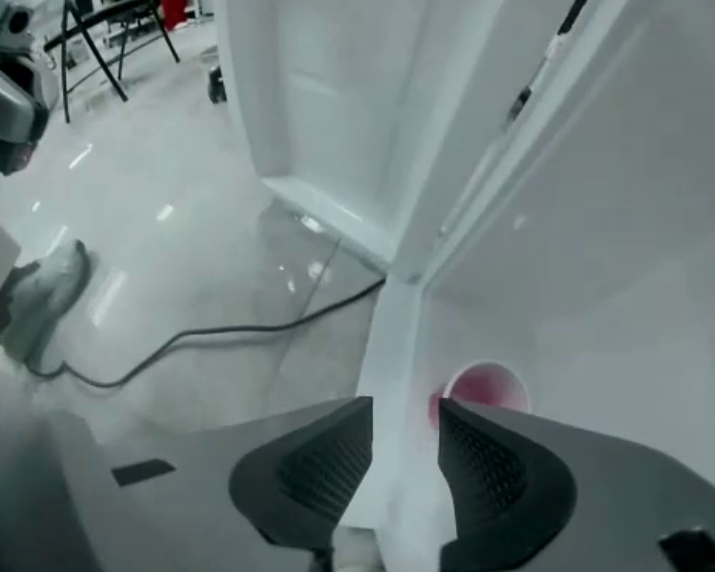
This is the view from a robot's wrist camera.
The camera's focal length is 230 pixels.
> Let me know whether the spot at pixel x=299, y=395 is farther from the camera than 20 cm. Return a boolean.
true
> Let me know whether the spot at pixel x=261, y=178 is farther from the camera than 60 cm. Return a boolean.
false
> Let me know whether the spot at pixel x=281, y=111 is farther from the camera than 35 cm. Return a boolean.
false
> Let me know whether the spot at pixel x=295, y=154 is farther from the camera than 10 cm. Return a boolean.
true
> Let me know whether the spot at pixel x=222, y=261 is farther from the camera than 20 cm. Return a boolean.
true
